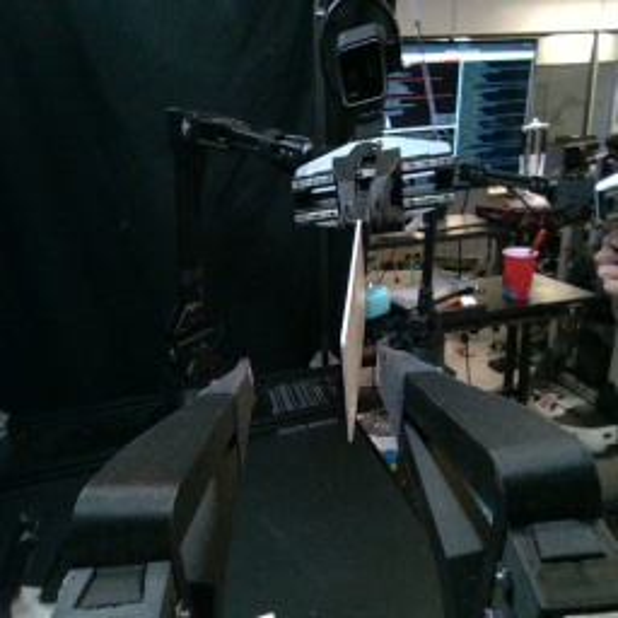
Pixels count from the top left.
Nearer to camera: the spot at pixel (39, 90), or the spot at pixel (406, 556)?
The spot at pixel (406, 556).
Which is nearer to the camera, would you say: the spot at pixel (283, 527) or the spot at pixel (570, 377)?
The spot at pixel (283, 527).
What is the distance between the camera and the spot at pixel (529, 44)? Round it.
87 cm.
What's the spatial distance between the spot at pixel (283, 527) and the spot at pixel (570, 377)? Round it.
210 cm.
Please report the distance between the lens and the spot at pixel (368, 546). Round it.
49 cm.
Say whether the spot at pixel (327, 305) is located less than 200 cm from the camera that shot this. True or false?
True.
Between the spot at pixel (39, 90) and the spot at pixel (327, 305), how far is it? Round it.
67 cm.
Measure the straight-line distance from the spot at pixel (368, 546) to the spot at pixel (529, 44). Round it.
90 cm.
